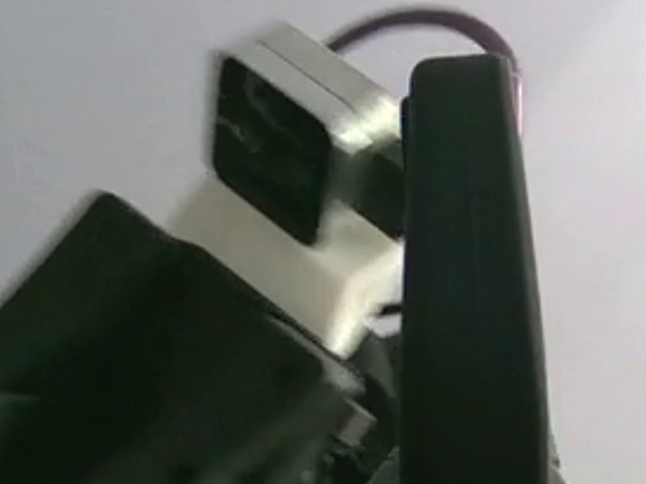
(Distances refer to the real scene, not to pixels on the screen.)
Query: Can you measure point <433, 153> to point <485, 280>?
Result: Approx. 0.015 metres.
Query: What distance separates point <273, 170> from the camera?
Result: Approx. 0.267 metres.
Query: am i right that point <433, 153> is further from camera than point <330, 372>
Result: No.
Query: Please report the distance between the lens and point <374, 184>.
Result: Approx. 0.253 metres.
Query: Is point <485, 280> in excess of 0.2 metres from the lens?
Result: No.
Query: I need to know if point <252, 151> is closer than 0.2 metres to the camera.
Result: No.
